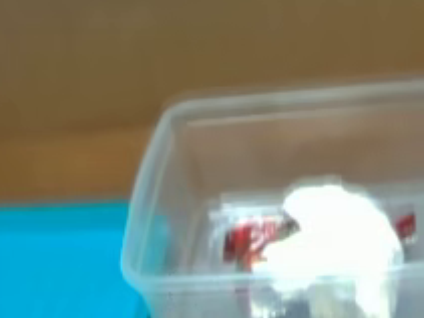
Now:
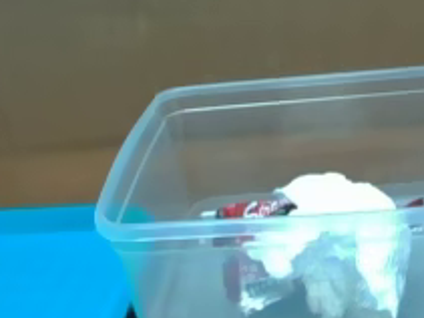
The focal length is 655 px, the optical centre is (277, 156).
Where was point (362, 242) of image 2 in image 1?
[360, 286]
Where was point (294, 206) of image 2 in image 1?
[295, 223]
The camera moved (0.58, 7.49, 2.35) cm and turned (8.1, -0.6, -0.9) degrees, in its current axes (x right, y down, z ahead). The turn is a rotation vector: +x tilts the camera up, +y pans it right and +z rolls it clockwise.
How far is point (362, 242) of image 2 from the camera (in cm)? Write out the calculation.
Match in image 1: (360, 286)
Lens distortion: small
Without the rotation = (360, 286) rotated by (-8.1, 0.6, 0.9) degrees = (368, 387)
Shift in y = 387 - 242 = 145 px
Pixels from centre = 387 - 156 = 231 px
Depth = (focal length · move down - pixels from centre · move ahead) / shift = (655 · 7.49 - 231 · 2.35) / 145 = (4905.95 - 542.85) / 145 = 4363.1 / 145 = 30.1 cm
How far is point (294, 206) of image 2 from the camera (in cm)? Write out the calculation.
Match in image 1: (295, 223)
Lens distortion: small
Without the rotation = (295, 223) rotated by (-8.1, 0.6, 0.9) degrees = (301, 319)
Shift in y = 319 - 206 = 113 px
Pixels from centre = 319 - 156 = 163 px
Depth = (focal length · move down - pixels from centre · move ahead) / shift = (655 · 7.49 - 163 · 2.35) / 113 = (4905.95 - 383.05) / 113 = 4522.9 / 113 = 40.0 cm
